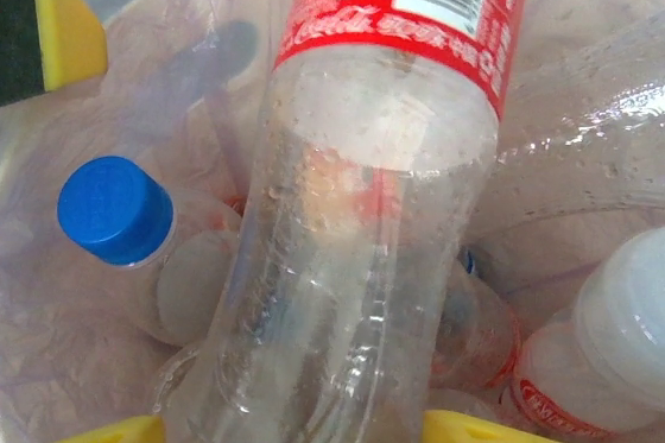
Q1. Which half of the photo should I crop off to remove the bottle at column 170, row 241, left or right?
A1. Left

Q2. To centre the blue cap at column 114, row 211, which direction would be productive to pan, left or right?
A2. Left

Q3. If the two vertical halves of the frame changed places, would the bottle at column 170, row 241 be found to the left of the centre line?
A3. No

